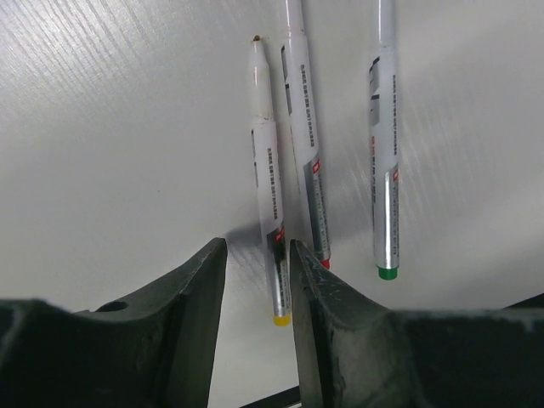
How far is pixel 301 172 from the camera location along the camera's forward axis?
140 mm

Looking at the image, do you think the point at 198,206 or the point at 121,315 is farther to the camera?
the point at 198,206

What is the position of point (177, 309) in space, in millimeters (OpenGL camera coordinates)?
(-23, -25, -81)

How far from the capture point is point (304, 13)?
4.72 inches

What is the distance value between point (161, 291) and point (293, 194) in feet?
0.246

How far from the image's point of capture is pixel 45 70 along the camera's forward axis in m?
0.125

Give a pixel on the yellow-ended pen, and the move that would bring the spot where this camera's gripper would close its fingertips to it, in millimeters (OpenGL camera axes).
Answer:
[265, 161], offset (-3, 37, 13)

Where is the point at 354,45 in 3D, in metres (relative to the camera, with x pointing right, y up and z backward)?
(0.031, 0.061, -0.124)

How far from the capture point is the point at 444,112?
0.135 metres

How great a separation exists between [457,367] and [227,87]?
12.0cm

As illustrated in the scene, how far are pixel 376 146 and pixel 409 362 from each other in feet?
0.377

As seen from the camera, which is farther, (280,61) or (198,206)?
(198,206)

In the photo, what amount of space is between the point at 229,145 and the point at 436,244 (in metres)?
0.107

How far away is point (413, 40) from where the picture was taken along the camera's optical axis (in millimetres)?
124

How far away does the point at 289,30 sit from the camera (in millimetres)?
121

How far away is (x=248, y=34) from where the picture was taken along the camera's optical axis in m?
0.122

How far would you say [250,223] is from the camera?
0.151 metres

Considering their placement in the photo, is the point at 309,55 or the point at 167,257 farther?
the point at 167,257
